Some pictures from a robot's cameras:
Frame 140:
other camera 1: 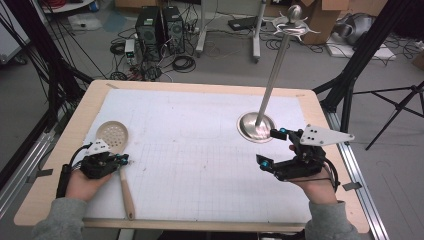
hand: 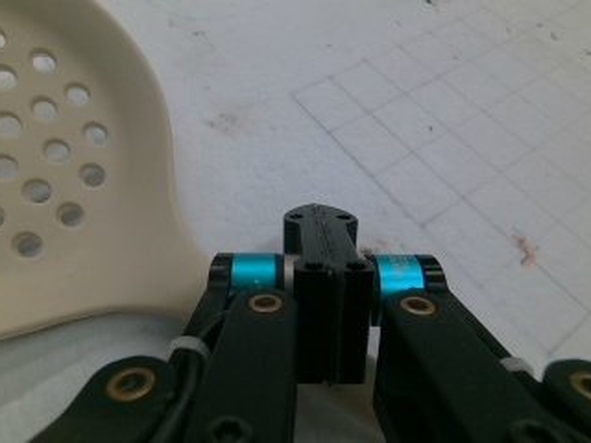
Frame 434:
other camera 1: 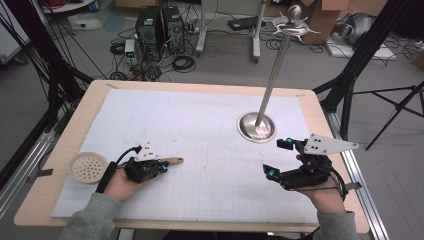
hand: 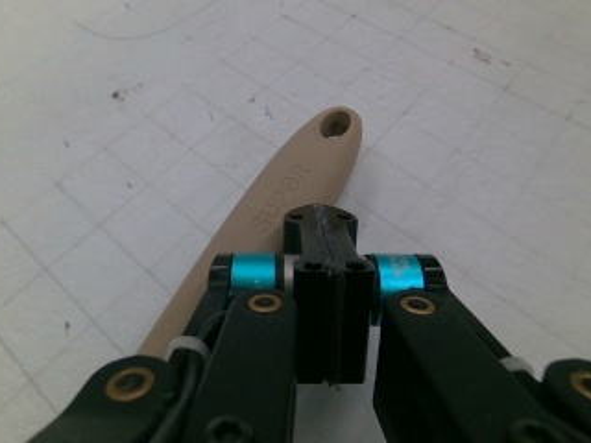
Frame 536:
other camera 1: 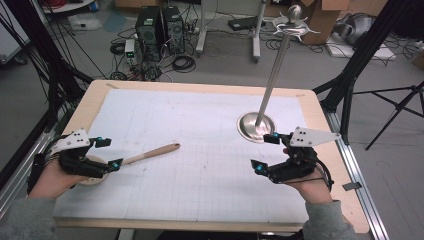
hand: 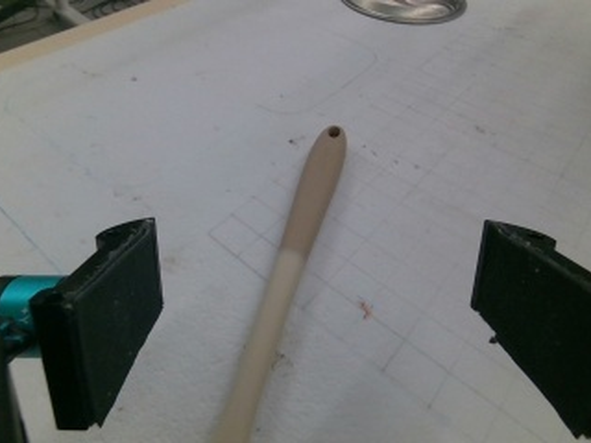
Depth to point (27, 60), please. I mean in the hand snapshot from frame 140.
Roughly 98 mm from the viewpoint.
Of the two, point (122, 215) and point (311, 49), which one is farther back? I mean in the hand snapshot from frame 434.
Point (311, 49) is the farther one.
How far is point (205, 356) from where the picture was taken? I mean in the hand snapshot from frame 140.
65 mm or so.
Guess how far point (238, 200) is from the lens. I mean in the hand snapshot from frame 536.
The camera is 250 mm from point (238, 200).
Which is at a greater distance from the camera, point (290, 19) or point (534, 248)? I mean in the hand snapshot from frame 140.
Point (290, 19) sits farther back.
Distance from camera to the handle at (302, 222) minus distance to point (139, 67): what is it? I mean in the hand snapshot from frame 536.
My estimate is -113 mm.
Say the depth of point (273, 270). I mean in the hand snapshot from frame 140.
About 81 mm from the camera.
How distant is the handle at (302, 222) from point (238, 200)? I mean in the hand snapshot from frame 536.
45 mm
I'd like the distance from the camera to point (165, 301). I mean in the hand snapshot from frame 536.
201 mm, roughly.
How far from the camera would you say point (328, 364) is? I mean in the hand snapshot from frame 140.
It's roughly 78 mm from the lens.
